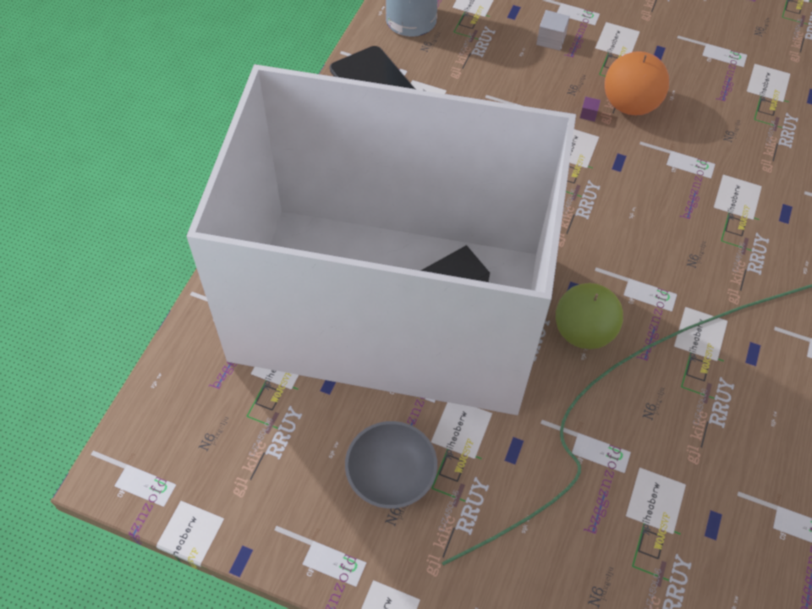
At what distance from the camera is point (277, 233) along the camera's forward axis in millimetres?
1023

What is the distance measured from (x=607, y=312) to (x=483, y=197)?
0.17 meters

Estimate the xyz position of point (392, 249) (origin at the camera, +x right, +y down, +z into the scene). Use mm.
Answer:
(-15, -60, 1014)

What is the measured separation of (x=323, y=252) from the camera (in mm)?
1011

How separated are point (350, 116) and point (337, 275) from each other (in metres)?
0.20

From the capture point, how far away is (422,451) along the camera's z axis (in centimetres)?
88.1

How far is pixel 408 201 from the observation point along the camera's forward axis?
97.9cm

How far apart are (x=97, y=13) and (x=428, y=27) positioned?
1.31 meters

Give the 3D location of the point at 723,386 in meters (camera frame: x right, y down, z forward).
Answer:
(0.323, 0.083, 0.937)

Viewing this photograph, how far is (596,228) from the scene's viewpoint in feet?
3.40

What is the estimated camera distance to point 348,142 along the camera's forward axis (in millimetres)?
916

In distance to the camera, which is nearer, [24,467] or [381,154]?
[381,154]

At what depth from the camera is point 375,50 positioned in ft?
3.83

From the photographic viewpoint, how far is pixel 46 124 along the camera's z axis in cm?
201.3

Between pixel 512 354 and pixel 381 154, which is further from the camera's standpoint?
pixel 381 154

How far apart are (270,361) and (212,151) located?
1.16 meters

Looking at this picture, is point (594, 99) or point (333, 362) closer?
point (333, 362)

